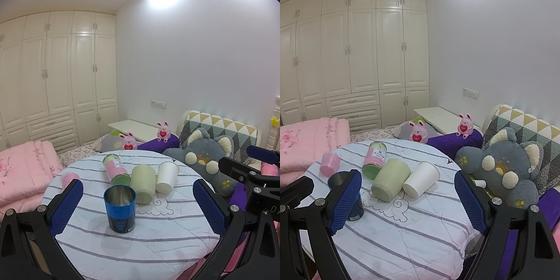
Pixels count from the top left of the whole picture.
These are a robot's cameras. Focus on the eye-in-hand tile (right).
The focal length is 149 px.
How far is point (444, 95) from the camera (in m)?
1.872
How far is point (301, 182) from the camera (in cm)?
9.8
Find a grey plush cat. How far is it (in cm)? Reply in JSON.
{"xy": [501, 173], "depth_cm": 66.7}
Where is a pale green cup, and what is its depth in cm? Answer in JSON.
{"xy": [391, 179], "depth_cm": 35.7}
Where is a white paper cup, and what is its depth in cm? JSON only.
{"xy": [421, 181], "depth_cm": 35.7}
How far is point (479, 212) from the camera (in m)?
0.072
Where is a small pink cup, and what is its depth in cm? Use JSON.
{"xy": [329, 166], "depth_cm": 41.9}
